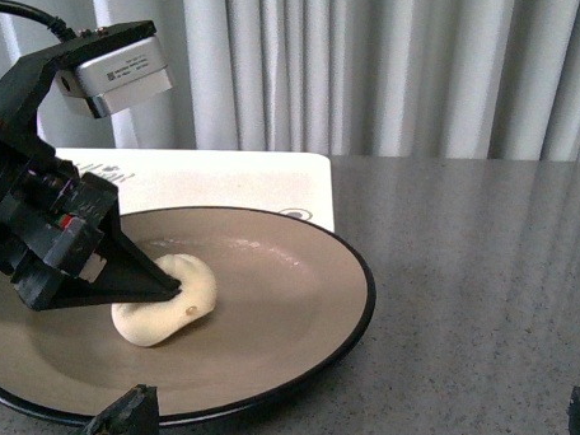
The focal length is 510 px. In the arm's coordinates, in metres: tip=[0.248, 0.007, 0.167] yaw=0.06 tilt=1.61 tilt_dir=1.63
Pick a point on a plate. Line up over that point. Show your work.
Plate: at (295, 288)
Spot straight below the gripper: below the image
Offset right in the image ≈ -0.020 m
Offset up in the image ≈ 0.213 m
Image right, in the arm's axes = (cos(yaw), sin(yaw)) = (cos(0.06), sin(0.06)) = (0.998, 0.060)
Image up, in the arm's axes = (-sin(yaw), cos(yaw)) = (-0.060, 0.998)
Move = offset right * image right + offset up * image up = -0.020 * (0.998, 0.060) + 0.213 * (-0.060, 0.998) = (-0.033, 0.211) m
New position = tip + move = (0.248, 0.007) + (-0.033, 0.211) = (0.215, 0.218) m
Length of the move = sqrt((-0.033)^2 + 0.211^2) = 0.214 m
Lined up before the move (within 0.02 m)? 0.214 >= 0.02, so no
